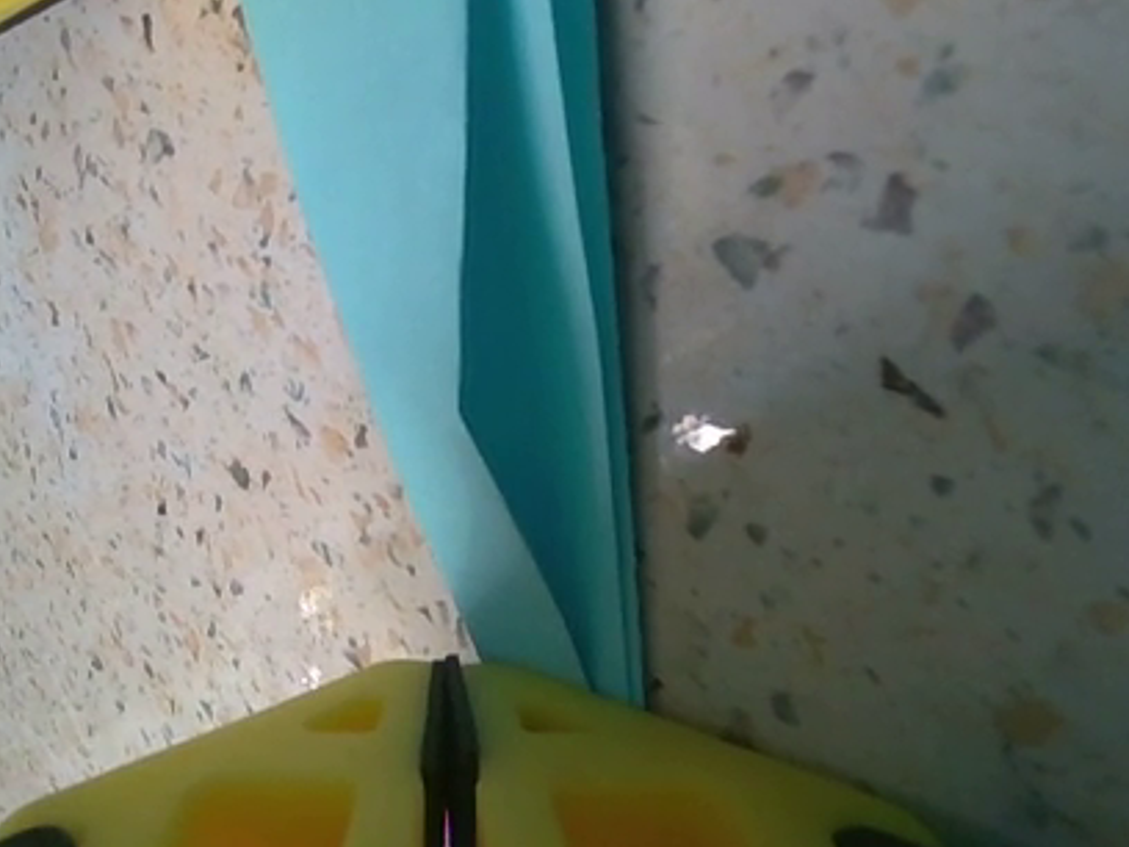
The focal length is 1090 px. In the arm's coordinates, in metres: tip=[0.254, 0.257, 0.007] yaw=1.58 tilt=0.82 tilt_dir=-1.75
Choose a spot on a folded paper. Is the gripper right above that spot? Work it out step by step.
Folded paper: at (488, 192)
Spot straight below the gripper: (486, 693)
Error right in the picture ≈ 0.004 m
Error up in the picture ≈ 0.046 m
Picture right, in the arm's axes = (cos(yaw), sin(yaw)) = (cos(1.58), sin(1.58)) = (-0.009, 1.000)
Picture up, in the arm's axes = (-sin(yaw), cos(yaw)) = (-1.000, -0.009)
Move = error right * picture right + error up * picture up = 0.004 * (-0.009, 1.000) + 0.046 * (-1.000, -0.009) = (-0.046, 0.004) m
Target = tip + move = (0.254, 0.257) + (-0.046, 0.004) = (0.208, 0.261) m
Distance to move = sqrt((-0.046)^2 + 0.004^2) = 0.046 m
Lined up (within 0.02 m)? 0.046 >= 0.02, so no
